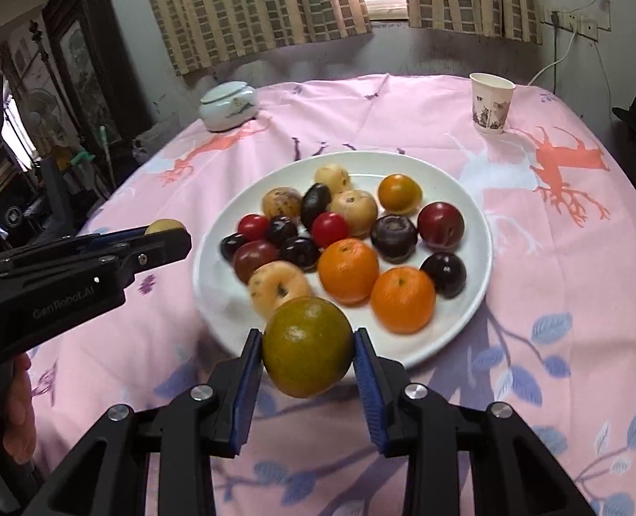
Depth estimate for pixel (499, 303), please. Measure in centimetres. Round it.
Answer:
20 centimetres
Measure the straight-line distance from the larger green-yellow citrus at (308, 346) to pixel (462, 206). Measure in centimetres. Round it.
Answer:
21 centimetres
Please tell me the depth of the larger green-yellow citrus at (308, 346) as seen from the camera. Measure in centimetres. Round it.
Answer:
10 centimetres
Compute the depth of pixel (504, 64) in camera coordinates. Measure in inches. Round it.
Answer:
29 inches
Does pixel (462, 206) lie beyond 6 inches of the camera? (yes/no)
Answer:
yes
